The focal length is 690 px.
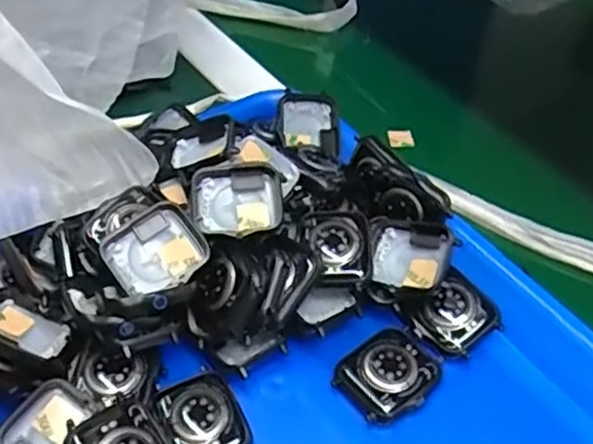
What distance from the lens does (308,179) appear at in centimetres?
35.7

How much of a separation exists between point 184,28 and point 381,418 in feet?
0.937

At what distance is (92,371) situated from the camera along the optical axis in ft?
1.001

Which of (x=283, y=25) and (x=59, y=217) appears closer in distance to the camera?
(x=59, y=217)

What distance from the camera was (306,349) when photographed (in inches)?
12.99

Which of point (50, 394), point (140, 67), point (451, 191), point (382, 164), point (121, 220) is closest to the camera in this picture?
point (50, 394)

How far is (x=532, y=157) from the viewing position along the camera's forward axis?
2450mm

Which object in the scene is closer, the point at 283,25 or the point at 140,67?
the point at 140,67

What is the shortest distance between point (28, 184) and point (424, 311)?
0.201 m

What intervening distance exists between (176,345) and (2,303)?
0.276 ft

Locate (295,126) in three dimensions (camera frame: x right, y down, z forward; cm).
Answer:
(-0.1, -5.6, 40.5)

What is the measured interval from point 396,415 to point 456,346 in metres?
0.045

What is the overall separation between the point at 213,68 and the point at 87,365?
257 mm

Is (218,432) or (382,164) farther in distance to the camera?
(382,164)

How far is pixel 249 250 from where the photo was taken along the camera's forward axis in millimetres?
327

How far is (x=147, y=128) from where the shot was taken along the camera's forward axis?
389 millimetres

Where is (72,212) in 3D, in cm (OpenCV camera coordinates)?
(-10.8, -0.5, 33.0)

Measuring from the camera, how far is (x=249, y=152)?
1.183 feet

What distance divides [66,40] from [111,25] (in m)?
0.030

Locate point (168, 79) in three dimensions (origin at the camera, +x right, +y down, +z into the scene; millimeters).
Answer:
(-87, -97, 466)

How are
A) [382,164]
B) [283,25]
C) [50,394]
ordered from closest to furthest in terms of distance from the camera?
[50,394]
[382,164]
[283,25]

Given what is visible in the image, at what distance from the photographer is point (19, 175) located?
12.94 inches

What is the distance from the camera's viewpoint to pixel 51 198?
330 mm
